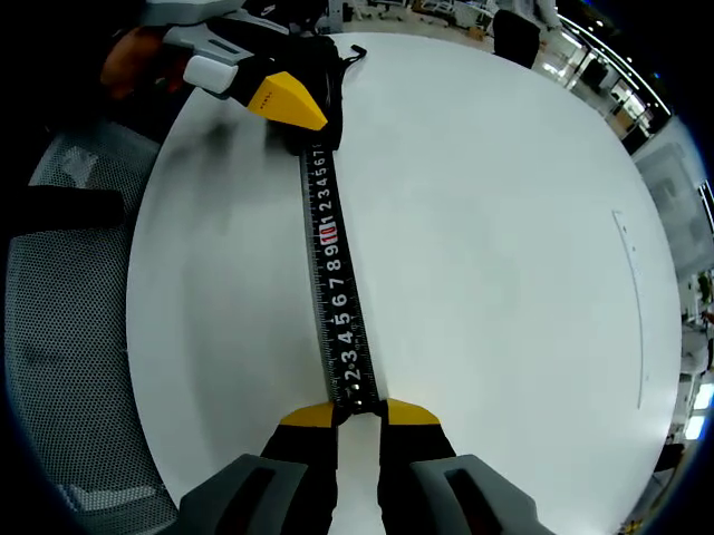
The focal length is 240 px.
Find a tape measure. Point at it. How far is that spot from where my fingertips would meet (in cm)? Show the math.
Where the fingertips would meet: pixel (366, 392), depth ≈ 12.5 cm
Tape measure: pixel (336, 298), depth ≈ 12.5 cm
Forward = object depth − fingertip depth = 12.5 − 12.5 = 0.0 cm
Right of the fingertips ≈ -1.6 cm
Down from the fingertips ≈ -5.5 cm
Total distance = √(forward² + right² + down²) = √(0.0² + (-1.6)² + (-5.5)²) = 5.7 cm
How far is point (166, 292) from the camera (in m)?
0.137
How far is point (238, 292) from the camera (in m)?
0.139
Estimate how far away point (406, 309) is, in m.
0.139
